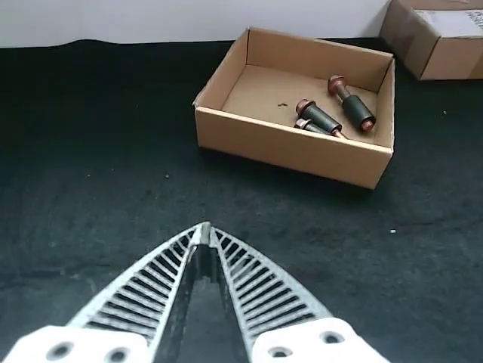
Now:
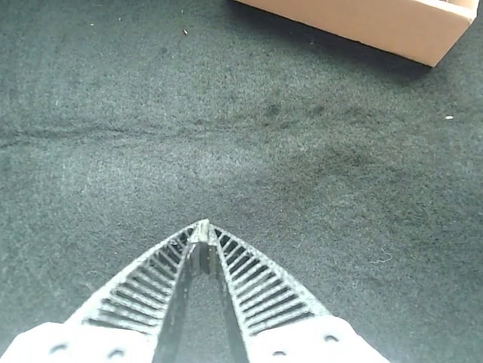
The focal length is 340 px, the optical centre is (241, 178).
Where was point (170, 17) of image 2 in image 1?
[155, 164]
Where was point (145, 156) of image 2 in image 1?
hidden
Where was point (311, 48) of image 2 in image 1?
[271, 181]
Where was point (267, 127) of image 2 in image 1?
hidden
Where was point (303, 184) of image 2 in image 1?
hidden
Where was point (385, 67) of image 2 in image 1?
[334, 193]
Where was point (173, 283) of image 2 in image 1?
on the gripper
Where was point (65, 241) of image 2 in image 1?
out of view
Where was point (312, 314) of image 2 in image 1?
on the gripper
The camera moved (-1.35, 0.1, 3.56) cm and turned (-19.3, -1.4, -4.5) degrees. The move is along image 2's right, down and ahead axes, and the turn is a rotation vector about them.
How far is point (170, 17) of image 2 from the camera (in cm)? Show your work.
Match in image 1: (155, 164)
Lens distortion: small
With the camera's turn undone = (155, 164) rotated by (19.3, 1.4, 4.5) degrees = (164, 36)
Disparity in y = 36 - 17 = 19 px
Pixels from centre = 36 - 178 = -142 px
Depth = (focal length * move down - pixels from centre * move ahead) / disparity = (340 * 0.1 - (-142) * 3.56) / 19 = (34 - (-505.52)) / 19 = 539.52 / 19 = 28.4 cm
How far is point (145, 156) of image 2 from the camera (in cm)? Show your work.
Match in image 1: hidden, so can't triangulate
Depth by eye ~ 21.7 cm
